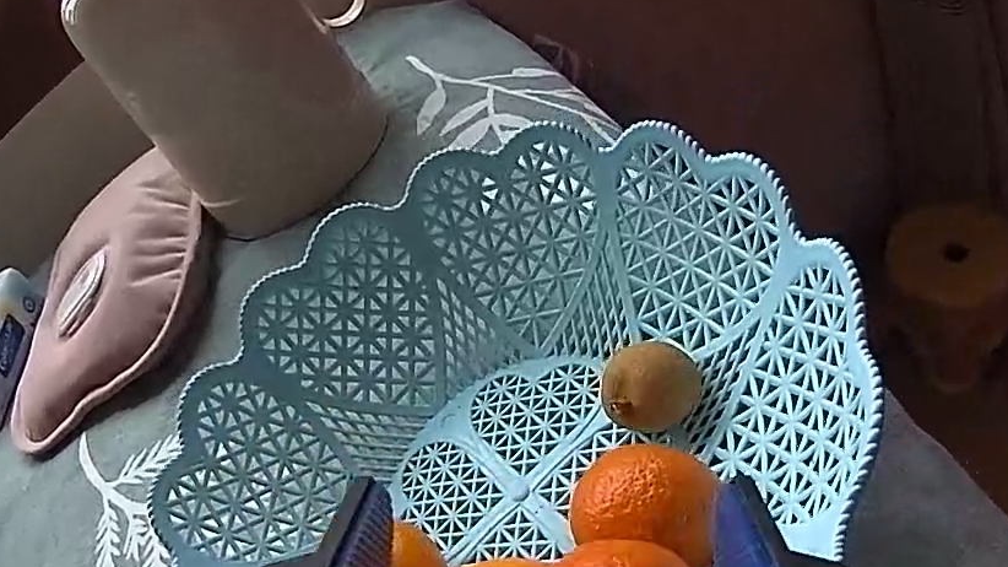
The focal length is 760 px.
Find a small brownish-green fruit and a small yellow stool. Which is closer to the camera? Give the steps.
Small brownish-green fruit: pixel (652, 384), depth ≈ 20.7 cm
Small yellow stool: pixel (959, 274), depth ≈ 85.7 cm
Comparison: 20.7 < 85.7
Closer: small brownish-green fruit
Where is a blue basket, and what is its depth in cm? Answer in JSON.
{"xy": [434, 346], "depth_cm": 27.0}
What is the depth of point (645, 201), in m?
0.236
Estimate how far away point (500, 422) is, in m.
0.248
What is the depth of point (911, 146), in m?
0.904
